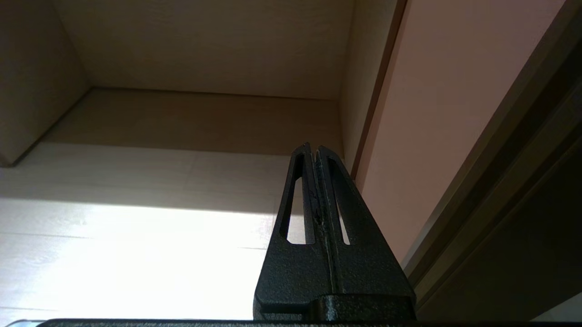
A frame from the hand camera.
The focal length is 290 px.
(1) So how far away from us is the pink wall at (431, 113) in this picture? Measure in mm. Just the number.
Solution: 436
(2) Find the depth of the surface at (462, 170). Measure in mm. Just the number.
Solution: 325
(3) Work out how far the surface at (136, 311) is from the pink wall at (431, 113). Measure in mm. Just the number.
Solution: 752
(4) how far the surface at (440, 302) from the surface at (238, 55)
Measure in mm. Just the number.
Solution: 1113
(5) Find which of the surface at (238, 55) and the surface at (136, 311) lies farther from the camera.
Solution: surface at (238, 55)
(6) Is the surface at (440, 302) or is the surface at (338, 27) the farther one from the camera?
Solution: surface at (338, 27)
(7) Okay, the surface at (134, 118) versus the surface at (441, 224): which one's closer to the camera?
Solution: surface at (441, 224)
